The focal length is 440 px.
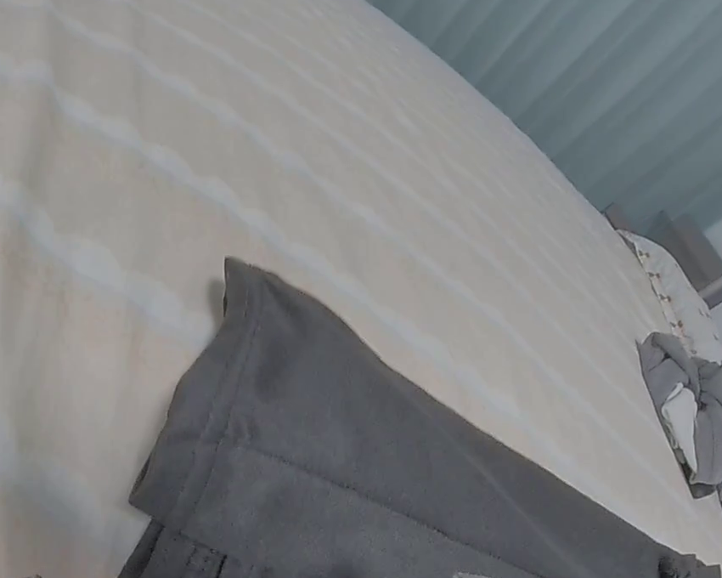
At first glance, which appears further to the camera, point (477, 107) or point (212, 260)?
point (477, 107)

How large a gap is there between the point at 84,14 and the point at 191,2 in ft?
0.48

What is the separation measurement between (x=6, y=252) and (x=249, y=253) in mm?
102

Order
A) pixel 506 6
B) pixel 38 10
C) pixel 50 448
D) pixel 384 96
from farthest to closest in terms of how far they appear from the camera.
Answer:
pixel 506 6
pixel 384 96
pixel 38 10
pixel 50 448

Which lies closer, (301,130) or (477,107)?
(301,130)

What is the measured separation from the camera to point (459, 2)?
124.4 centimetres

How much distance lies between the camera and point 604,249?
967 mm

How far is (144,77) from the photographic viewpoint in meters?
0.23

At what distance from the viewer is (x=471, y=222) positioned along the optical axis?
1.373 feet

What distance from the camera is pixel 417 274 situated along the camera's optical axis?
286mm

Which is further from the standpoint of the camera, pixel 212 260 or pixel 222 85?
pixel 222 85

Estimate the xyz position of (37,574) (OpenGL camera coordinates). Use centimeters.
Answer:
(-7.3, -6.6, -7.0)

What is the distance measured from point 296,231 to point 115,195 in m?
0.09

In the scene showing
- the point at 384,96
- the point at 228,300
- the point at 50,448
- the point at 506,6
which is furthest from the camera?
the point at 506,6

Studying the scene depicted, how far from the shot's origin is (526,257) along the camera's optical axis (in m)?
0.47

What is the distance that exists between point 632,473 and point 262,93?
45.0 centimetres

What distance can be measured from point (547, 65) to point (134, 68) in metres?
1.45

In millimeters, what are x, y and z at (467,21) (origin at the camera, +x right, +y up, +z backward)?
(348, 797, -1279)

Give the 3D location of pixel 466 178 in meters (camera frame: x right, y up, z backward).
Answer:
(0.119, 0.123, -0.502)

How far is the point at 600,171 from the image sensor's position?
157.9cm

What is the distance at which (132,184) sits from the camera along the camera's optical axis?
0.563ft

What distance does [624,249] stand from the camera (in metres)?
1.30

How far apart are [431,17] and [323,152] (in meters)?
1.23
